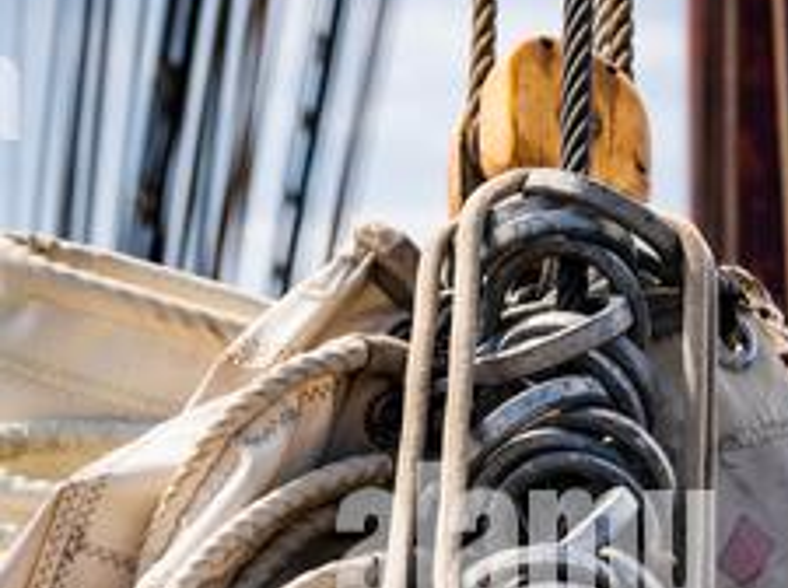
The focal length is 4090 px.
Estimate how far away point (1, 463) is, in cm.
337.7
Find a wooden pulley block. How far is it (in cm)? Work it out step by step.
Position in the image: (541, 124)
Endpoints: (460, 124), (646, 124)
Apparent span = 646 − 460 = 186 px
Actual span ≈ 13.0 cm
Depth = focal length × actual span / apparent span = 4090 × 13.0 / 186 = 285.9 cm
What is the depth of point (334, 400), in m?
2.542
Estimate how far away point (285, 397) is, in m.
2.501
